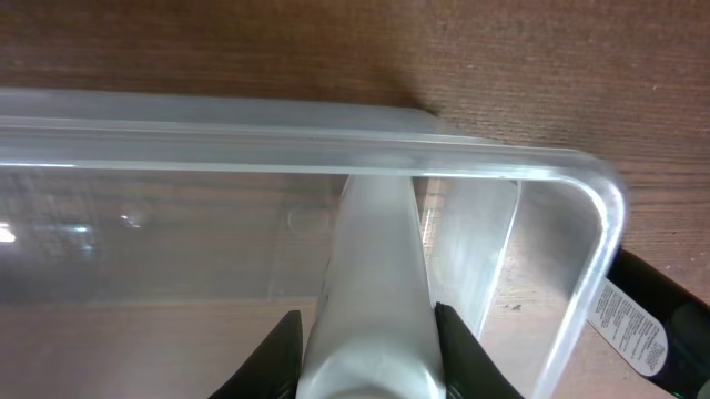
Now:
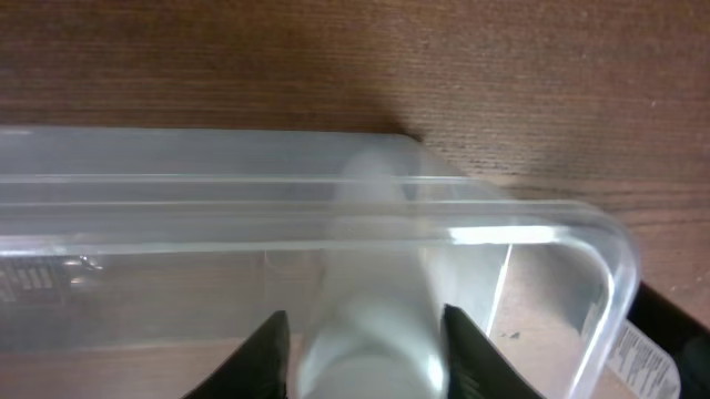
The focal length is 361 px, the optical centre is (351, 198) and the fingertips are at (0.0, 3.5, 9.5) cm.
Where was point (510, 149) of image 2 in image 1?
[518, 126]
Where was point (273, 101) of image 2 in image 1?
[302, 74]
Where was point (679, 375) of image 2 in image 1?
[667, 338]
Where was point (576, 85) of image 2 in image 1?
[582, 68]
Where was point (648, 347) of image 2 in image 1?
[640, 315]
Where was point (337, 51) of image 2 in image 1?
[363, 30]
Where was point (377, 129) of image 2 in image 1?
[397, 103]
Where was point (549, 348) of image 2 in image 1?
[547, 320]
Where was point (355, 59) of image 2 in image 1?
[379, 38]
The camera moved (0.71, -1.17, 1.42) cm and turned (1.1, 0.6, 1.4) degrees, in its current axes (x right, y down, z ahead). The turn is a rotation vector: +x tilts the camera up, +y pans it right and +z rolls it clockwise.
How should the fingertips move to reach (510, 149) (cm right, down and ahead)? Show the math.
Match in image 1: (518, 126)
Lens distortion: small
Without the rotation = (518, 126) rotated by (-1.1, -0.6, -1.4) degrees = (511, 130)
Parallax in y = 130 - 149 = -19 px
Pixels from centre = 130 - 198 = -68 px
Depth = (focal length * move down - pixels from centre * move ahead) / parallax = (361 * (-1.17) - (-68) * 1.42) / (-19) = (-422.37 - (-96.56)) / (-19) = -325.81 / (-19) = 17.1 cm
Right of the camera = (x - centre x) * depth / focal length = (510 - 351) * 17.1 / 361 = 7.5 cm
Down from the camera = (y - centre y) * depth / focal length = (149 - 198) * 17.1 / 361 = -2.3 cm
Offset = (right, down, depth) - fingertips = (7.5, -2.3, 17.1) - (0.0, 3.5, 9.5) = (7.5, -5.8, 7.6) cm
Between the fingers? no
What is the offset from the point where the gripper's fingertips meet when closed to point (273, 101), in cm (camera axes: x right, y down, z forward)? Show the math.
Match in image 1: (302, 74)
Lens distortion: small
Without the rotation = (302, 74) rotated by (-1.1, -0.6, -1.4) degrees = (296, 83)
Parallax in x = 296 - 273 = 23 px
Pixels from centre = 296 - 351 = -55 px
Depth = (focal length * move right - pixels from centre * move ahead) / parallax = (361 * 0.71 - (-55) * 1.42) / 23 = (256.31 - (-78.1)) / 23 = 334.41 / 23 = 14.5 cm
Right of the camera = (x - centre x) * depth / focal length = (273 - 351) * 14.5 / 361 = -3.1 cm
Down from the camera = (y - centre y) * depth / focal length = (101 - 198) * 14.5 / 361 = -3.9 cm
Offset = (right, down, depth) - fingertips = (-3.1, -3.9, 14.5) - (0.0, 3.5, 9.5) = (-3.1, -7.4, 5.0) cm
Between the fingers? no
